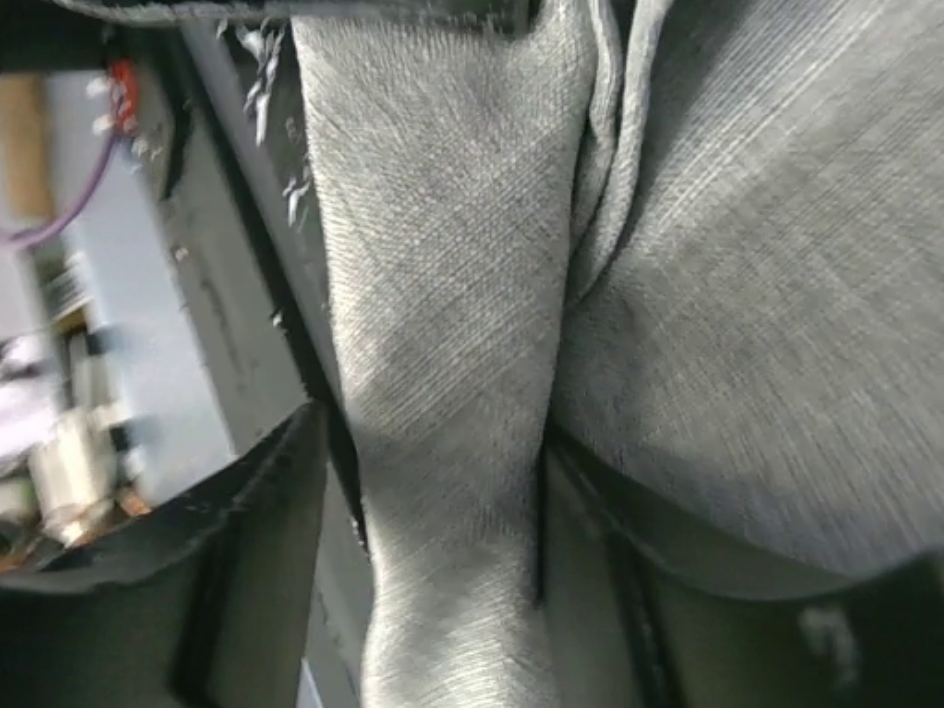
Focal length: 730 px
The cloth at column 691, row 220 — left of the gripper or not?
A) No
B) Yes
A)

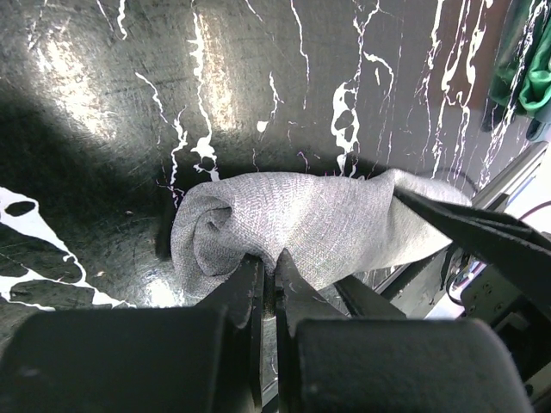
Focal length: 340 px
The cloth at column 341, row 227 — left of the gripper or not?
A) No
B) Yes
A)

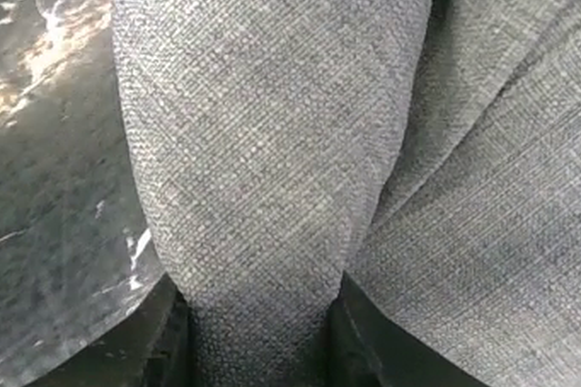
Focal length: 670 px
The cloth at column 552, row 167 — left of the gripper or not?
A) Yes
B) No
B)

